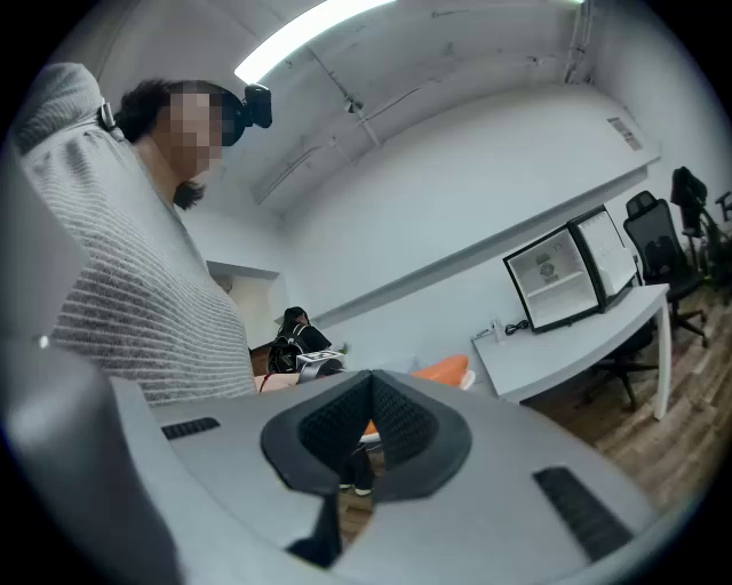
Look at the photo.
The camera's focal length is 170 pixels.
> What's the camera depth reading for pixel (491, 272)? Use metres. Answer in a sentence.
Its depth is about 1.28 m.
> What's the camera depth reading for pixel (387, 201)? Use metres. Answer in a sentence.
Its depth is about 1.55 m.
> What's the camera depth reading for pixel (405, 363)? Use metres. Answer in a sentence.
Its depth is about 1.44 m.
